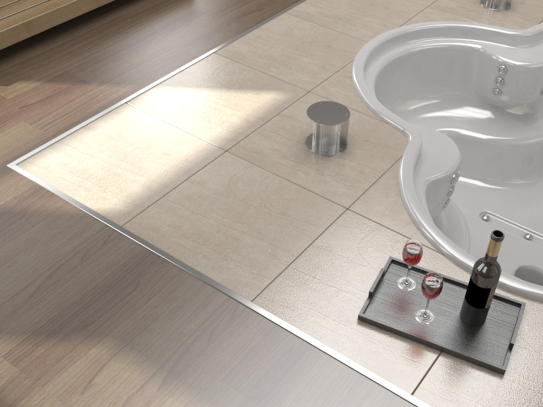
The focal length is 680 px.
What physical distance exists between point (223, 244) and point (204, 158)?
0.43 meters

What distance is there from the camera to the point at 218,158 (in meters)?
2.36

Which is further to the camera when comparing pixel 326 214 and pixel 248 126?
pixel 248 126

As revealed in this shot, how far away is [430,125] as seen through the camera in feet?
10.6

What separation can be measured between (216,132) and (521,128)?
62.0 inches

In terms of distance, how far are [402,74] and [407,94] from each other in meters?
0.13

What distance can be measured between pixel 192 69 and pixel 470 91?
1353 mm

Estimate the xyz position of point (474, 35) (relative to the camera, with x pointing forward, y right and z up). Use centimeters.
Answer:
(313, 94, 78)

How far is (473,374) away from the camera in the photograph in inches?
66.3

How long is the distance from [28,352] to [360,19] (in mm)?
2149

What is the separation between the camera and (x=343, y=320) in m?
1.82

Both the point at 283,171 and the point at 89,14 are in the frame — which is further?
the point at 89,14

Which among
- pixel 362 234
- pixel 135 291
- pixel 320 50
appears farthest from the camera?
pixel 320 50

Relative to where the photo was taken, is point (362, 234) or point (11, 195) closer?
point (362, 234)

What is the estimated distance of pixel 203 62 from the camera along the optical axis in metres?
2.85

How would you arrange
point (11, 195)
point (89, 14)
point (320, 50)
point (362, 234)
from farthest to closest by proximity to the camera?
point (89, 14), point (320, 50), point (11, 195), point (362, 234)

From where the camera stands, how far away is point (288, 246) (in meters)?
2.03

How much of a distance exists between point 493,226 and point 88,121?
179 centimetres

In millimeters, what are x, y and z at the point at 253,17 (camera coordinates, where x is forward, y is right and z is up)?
(3178, -83, 858)

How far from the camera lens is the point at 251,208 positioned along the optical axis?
2.16m

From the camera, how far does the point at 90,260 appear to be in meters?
1.99

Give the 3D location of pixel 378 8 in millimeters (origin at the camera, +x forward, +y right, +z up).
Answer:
(3276, 515, 941)

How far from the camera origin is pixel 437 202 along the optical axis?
245 centimetres
